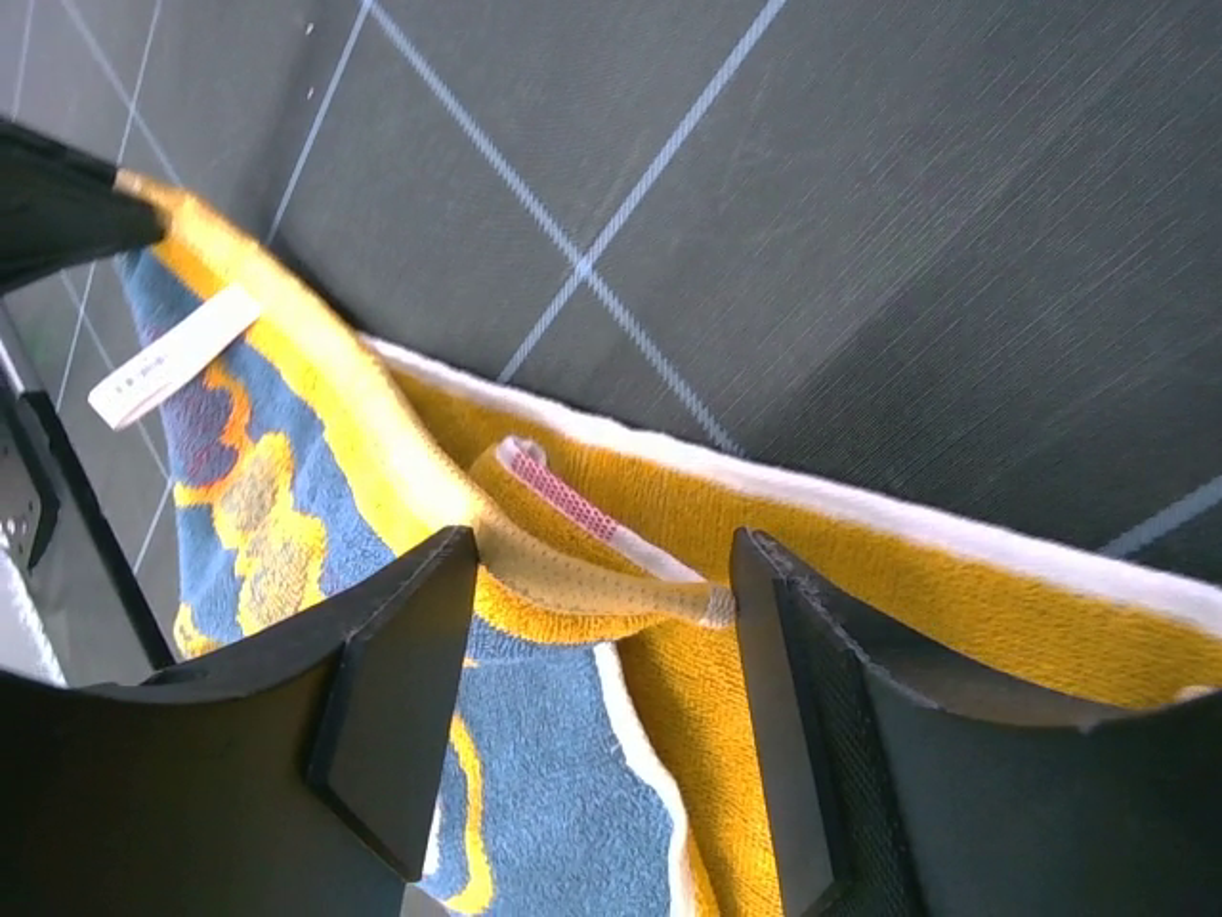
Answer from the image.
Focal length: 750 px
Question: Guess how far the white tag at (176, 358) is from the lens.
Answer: 22.7 cm

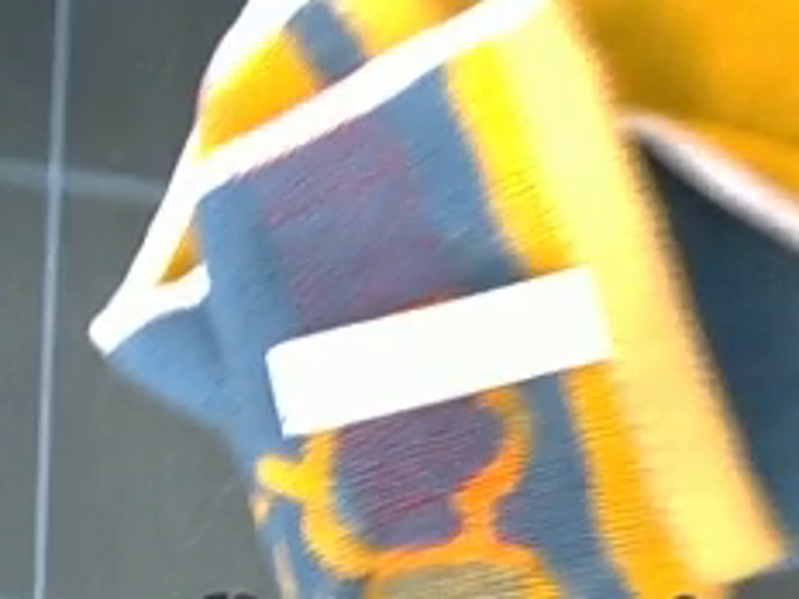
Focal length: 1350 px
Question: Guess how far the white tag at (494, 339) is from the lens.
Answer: 21.7 cm

